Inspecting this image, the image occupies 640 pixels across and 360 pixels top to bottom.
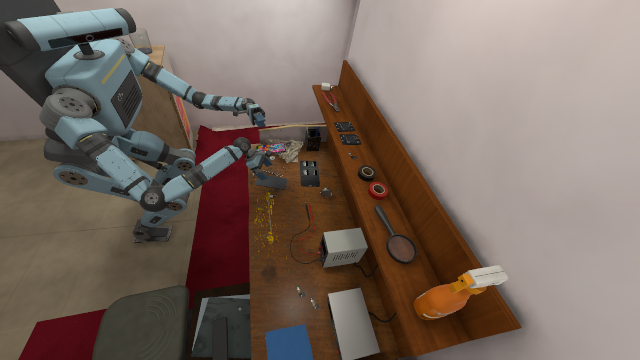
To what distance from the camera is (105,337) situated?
971 mm

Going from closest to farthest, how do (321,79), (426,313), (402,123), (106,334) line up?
1. (426,313)
2. (402,123)
3. (106,334)
4. (321,79)

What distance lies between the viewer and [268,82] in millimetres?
2408

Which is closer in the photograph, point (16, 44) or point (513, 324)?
point (513, 324)

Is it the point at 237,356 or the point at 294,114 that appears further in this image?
the point at 294,114

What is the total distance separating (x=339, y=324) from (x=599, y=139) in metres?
0.792

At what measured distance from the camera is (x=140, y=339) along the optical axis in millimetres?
982

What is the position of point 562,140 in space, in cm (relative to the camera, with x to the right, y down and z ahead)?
(38.0, -6.2, 36.6)

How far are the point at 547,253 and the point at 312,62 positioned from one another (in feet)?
7.991

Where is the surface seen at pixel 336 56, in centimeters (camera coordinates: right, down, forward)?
(17.0, -127.6, 241.2)

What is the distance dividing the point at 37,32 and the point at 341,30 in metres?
2.086

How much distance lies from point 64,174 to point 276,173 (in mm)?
1001

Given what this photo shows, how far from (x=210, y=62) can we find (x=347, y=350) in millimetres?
2373

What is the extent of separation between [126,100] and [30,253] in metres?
1.391

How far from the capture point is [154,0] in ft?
5.603

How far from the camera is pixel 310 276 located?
94.8cm

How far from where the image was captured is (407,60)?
0.721 m

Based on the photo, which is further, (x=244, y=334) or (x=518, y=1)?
(x=244, y=334)

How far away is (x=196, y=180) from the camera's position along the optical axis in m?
0.952

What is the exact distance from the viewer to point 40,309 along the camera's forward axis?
135.2 centimetres

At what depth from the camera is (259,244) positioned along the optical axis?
1006 mm

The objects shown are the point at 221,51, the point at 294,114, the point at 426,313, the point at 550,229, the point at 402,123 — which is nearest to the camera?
the point at 550,229

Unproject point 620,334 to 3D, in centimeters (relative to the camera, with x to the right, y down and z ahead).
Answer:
(41.0, 21.1, 31.8)
